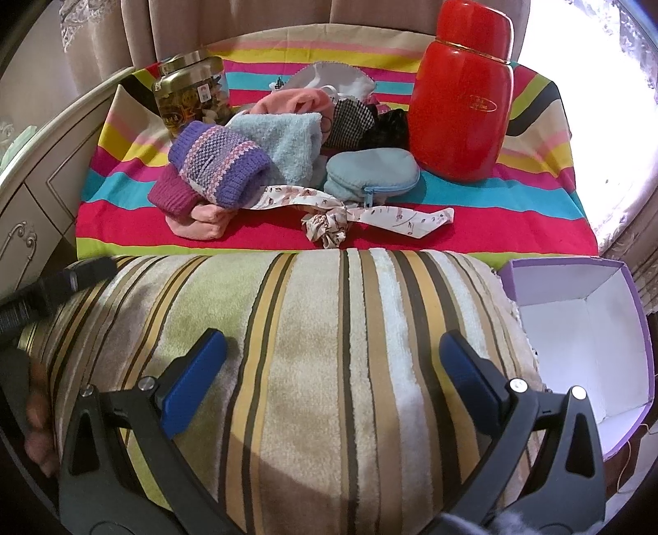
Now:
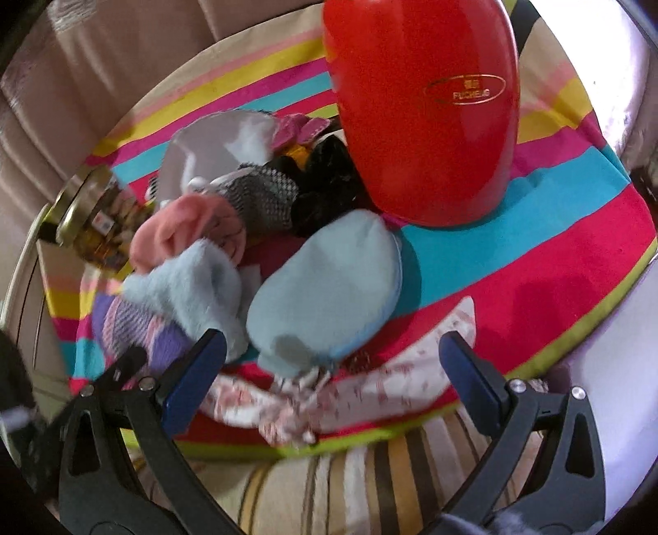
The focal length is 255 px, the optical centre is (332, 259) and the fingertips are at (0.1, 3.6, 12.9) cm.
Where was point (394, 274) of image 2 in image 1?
[415, 175]
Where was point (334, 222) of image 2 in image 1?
[387, 148]
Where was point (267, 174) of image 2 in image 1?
[362, 107]
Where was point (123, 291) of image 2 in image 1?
[233, 121]
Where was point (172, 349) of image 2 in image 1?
[263, 160]
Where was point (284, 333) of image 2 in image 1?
[352, 171]
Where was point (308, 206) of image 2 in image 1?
[375, 134]
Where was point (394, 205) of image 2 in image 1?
[422, 155]
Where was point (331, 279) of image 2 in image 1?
[382, 164]
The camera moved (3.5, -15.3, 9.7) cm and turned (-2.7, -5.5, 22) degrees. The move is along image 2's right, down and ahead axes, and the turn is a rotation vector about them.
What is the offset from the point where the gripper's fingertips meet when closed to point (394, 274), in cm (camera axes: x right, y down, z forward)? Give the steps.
In image 1: (415, 175)
Lens distortion: too large to triangulate
Depth ≈ 16.0 cm
Right of the camera = (x - centre x) × depth / focal length = (394 - 332) × 16.0 / 255 = 3.9 cm
Down from the camera = (y - centre y) × depth / focal length = (274 - 259) × 16.0 / 255 = 0.9 cm
From the fingertips = (right, down, depth) - fingertips = (3.9, 0.9, 16.0) - (0.1, 3.6, 12.9) = (3.8, -2.7, 3.1) cm
Between the fingers? no
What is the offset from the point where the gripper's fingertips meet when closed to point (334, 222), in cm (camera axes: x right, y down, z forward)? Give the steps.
In image 1: (387, 148)
Lens distortion: too large to triangulate
Depth ≈ 19.5 cm
Right of the camera = (x - centre x) × depth / focal length = (334 - 332) × 19.5 / 255 = 0.2 cm
Down from the camera = (y - centre y) × depth / focal length = (222 - 259) × 19.5 / 255 = -2.8 cm
From the fingertips = (right, down, depth) - fingertips = (0.2, -2.8, 19.5) - (0.1, 3.6, 12.9) = (0.1, -6.4, 6.6) cm
Between the fingers? no
